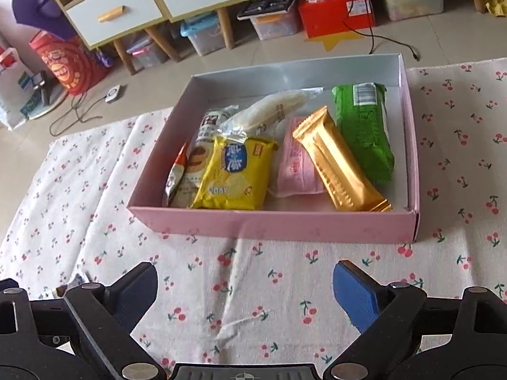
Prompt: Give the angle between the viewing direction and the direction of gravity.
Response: About 41 degrees

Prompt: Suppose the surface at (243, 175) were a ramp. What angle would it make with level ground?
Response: About 16 degrees

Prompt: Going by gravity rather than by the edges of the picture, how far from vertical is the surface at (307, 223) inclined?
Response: About 1 degree

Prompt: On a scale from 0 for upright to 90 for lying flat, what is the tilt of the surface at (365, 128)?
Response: About 83 degrees

